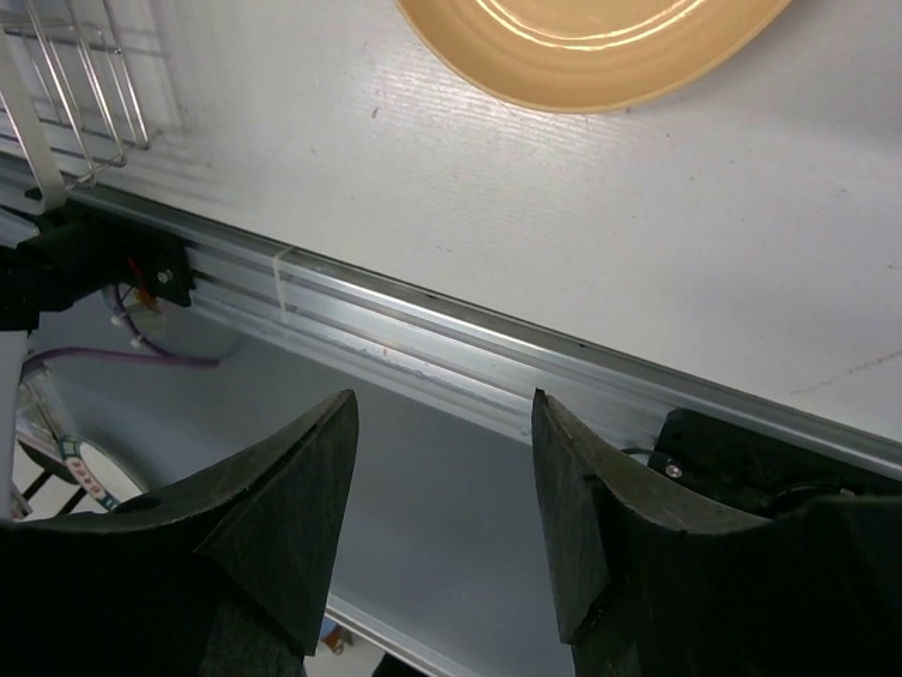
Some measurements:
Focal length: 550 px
compared to the tan plate seen at (546, 55), the dish rack seen at (73, 120) is more to the left in this shot.
the tan plate seen at (546, 55) is the destination; in depth from the camera, the dish rack seen at (73, 120) goes closer
